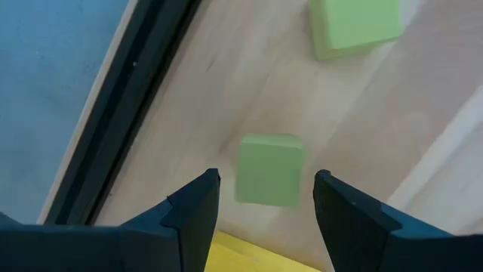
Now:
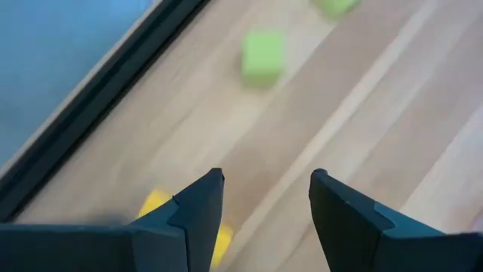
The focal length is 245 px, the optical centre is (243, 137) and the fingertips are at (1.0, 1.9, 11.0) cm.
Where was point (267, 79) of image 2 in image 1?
[361, 49]
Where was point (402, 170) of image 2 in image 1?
out of view
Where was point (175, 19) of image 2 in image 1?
out of view
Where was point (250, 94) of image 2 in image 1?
[337, 70]
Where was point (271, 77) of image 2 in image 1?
[368, 46]
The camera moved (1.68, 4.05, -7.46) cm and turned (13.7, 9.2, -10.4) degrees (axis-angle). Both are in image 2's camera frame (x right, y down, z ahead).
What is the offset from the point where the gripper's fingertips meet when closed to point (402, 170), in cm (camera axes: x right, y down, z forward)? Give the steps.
Match in image 1: out of view, so can't triangulate
Depth ≈ 20.5 cm
Right of the camera ≈ 13.5 cm
Down from the camera ≈ 2.7 cm
From the fingertips = (right, down, depth) - fingertips = (13.5, 2.7, 20.5) - (1.0, 1.9, 11.0) = (12.5, 0.8, 9.5) cm
Between the fingers? no
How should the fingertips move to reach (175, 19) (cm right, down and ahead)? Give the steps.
Match in image 1: out of view, so can't triangulate
Depth ≈ 20.6 cm
Right of the camera ≈ -5.8 cm
Down from the camera ≈ -10.1 cm
From the fingertips = (right, down, depth) - fingertips = (-5.8, -10.1, 20.6) - (1.0, 1.9, 11.0) = (-6.8, -12.0, 9.6) cm
Between the fingers? no
